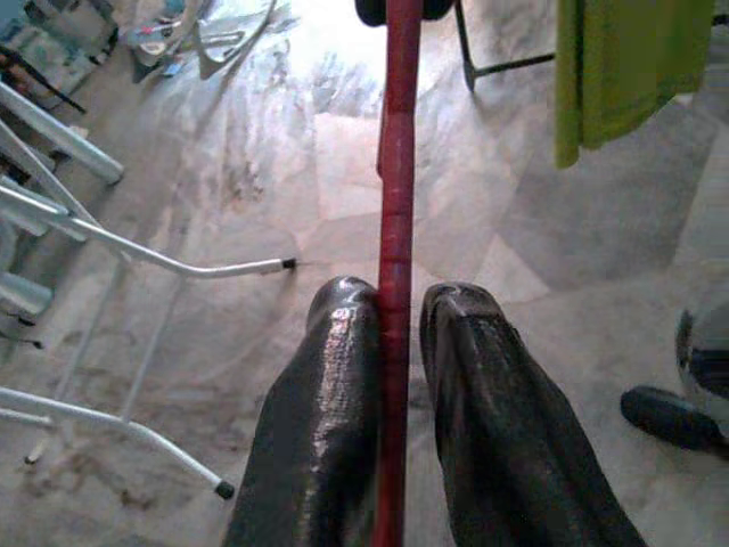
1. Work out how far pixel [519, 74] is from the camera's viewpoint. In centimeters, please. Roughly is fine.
Pixel [519, 74] sits about 107 centimeters away.
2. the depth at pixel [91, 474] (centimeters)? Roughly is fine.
Roughly 99 centimeters from the viewpoint.
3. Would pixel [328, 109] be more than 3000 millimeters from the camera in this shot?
no
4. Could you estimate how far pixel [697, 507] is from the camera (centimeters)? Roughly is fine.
Around 61 centimeters.
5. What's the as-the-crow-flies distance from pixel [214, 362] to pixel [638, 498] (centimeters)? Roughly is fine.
They're about 80 centimeters apart.
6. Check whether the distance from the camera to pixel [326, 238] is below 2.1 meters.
yes
